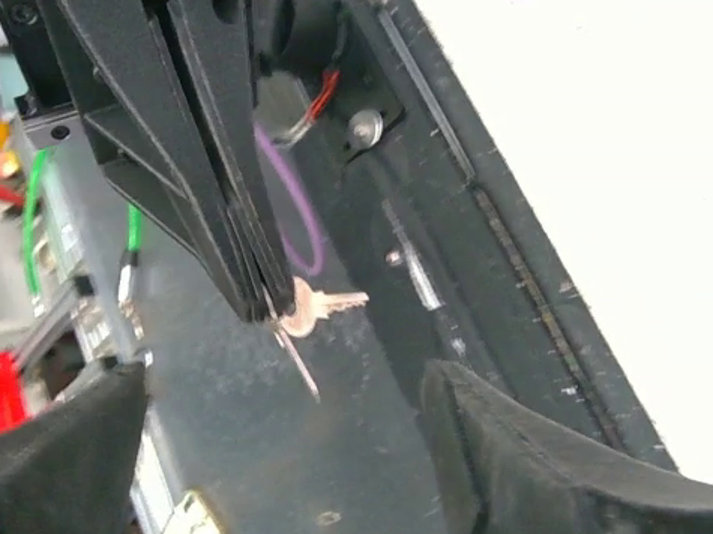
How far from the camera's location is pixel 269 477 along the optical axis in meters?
0.561

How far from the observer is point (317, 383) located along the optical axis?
512 mm

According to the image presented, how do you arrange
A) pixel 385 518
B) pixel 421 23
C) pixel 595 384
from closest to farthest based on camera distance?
pixel 595 384 < pixel 421 23 < pixel 385 518

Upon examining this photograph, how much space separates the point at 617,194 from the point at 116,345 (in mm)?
604

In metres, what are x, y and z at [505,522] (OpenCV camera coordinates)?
(0.024, 0.042, 0.095)

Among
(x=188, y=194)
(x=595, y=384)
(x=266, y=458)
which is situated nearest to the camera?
(x=188, y=194)

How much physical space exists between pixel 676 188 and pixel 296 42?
10.54 inches

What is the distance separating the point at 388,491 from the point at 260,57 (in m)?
0.342

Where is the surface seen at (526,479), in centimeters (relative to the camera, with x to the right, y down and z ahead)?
(2.5, 3.1, 8.6)

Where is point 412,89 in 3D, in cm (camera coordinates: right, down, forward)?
(4.0, -12.9, 44.0)

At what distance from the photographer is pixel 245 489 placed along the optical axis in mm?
586

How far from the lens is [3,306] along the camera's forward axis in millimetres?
2005

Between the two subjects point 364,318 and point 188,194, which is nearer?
point 188,194

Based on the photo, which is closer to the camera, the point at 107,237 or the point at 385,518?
the point at 385,518

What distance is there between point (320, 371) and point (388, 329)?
0.085 metres

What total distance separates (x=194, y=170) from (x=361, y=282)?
1.088ft

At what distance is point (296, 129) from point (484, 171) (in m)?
0.177

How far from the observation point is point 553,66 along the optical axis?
0.377 meters

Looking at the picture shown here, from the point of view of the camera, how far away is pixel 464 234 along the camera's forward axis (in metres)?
0.421

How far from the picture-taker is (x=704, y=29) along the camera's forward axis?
32.7 centimetres

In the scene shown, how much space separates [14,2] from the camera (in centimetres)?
14.8

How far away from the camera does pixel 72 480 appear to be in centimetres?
9.7

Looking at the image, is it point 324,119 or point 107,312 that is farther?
point 107,312
